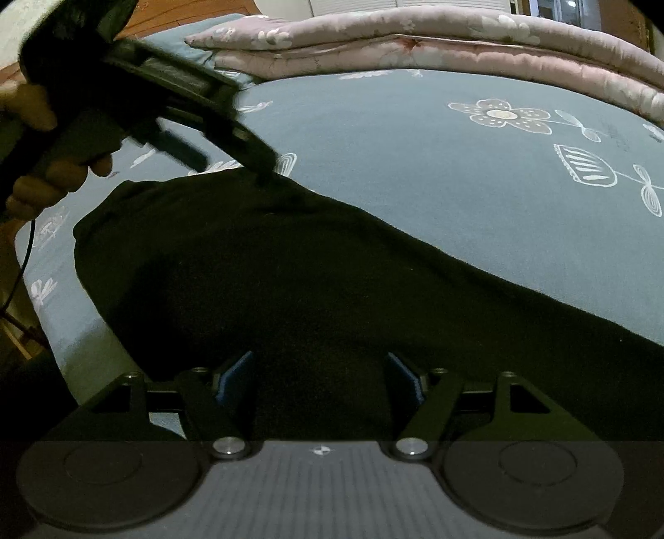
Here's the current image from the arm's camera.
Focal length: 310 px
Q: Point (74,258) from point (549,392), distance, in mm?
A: roughly 558 mm
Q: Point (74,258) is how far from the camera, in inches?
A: roughly 14.1 in
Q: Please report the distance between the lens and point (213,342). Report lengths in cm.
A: roughly 19.3 cm
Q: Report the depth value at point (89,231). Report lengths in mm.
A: roughly 374 mm
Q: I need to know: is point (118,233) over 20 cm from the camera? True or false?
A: true
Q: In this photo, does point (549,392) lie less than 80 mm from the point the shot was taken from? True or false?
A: false
